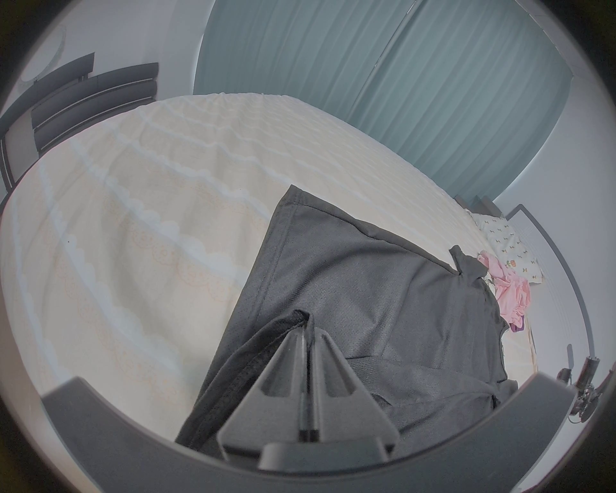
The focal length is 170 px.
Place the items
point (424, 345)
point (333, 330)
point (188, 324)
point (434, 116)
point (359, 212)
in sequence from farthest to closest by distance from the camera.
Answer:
point (434, 116) → point (359, 212) → point (424, 345) → point (333, 330) → point (188, 324)

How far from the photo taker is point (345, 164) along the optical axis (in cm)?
36.1

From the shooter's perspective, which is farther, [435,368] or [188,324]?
[435,368]

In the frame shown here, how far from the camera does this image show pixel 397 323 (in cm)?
14.5

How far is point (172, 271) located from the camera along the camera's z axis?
10.2 cm

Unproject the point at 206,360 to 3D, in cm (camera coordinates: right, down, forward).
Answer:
(-6.2, 7.0, 8.0)

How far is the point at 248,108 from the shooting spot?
40.2cm

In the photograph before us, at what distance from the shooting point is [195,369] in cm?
7.4

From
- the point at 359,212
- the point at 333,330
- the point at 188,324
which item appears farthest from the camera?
the point at 359,212

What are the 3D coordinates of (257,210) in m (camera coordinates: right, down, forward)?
(-0.053, -0.039, 0.171)

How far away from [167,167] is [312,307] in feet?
0.77

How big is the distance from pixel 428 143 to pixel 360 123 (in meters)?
0.59

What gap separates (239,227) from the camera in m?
0.15

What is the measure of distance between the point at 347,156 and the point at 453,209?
2.641ft

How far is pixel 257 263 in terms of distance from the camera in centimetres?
13.4

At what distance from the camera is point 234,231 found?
0.471ft

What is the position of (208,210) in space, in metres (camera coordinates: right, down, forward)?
(-0.097, -0.036, 0.146)

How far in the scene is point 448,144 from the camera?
3.229 ft

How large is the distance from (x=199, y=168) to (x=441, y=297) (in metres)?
0.38

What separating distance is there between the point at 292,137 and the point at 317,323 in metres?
0.40

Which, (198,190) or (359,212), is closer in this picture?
(198,190)

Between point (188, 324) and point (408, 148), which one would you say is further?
point (408, 148)

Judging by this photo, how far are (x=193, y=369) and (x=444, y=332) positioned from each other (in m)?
0.26
